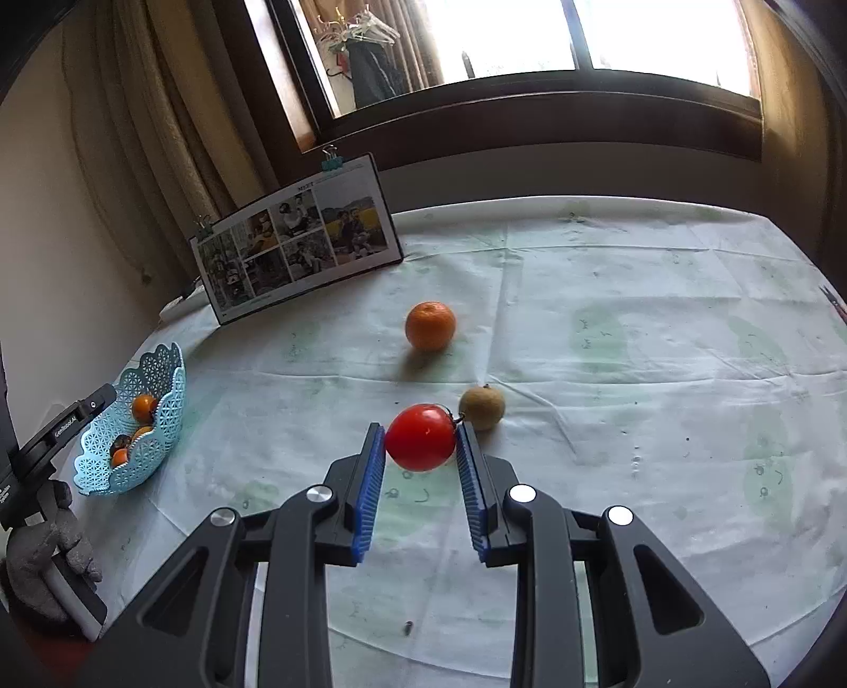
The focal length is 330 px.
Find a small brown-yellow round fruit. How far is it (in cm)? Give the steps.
Location: (480, 405)
Edge pixels: (467, 390), (498, 422)
Size in pixels = sqrt((498 - 467)**2 + (422 - 390)**2) = 45 px
Actual size ~ 2.6 cm
Distance from the camera = focal length * actual size / size in pixels = 330 * 2.6 / 45 = 19.1 cm
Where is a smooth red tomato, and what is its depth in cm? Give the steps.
Location: (419, 438)
Edge pixels: (420, 404), (420, 471)
Size in pixels = 471 - 404 = 67 px
Actual size ~ 2.6 cm
Distance from the camera = focal length * actual size / size in pixels = 330 * 2.6 / 67 = 12.8 cm
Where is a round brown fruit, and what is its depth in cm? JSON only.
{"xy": [145, 405], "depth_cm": 28.3}
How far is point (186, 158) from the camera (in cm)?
56.9
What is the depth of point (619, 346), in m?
0.204
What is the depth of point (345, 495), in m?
0.078
